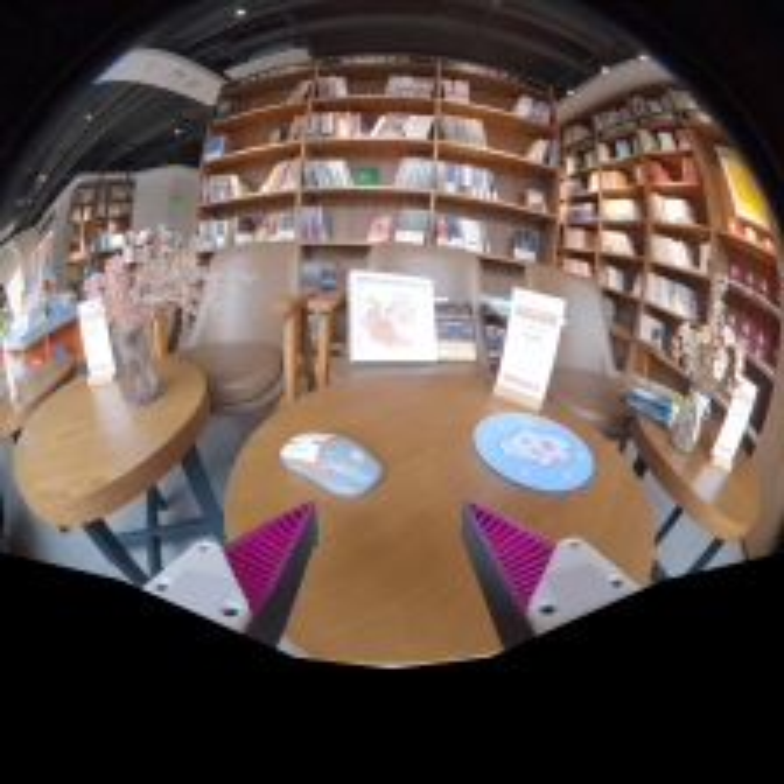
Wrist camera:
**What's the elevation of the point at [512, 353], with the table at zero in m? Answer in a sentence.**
The point at [512, 353] is 0.089 metres above the table.

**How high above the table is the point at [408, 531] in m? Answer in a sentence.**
Measured up from the table, the point at [408, 531] is at 0.000 metres.

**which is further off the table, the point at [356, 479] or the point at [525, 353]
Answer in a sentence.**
Of the point at [356, 479] and the point at [525, 353], the point at [525, 353] is higher.

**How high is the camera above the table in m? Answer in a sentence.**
The camera is 0.256 metres above the table.

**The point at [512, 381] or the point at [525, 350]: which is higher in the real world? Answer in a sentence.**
The one that's higher is the point at [525, 350].

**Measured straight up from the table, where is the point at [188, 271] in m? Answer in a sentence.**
Measured up from the table, the point at [188, 271] is at 0.233 metres.

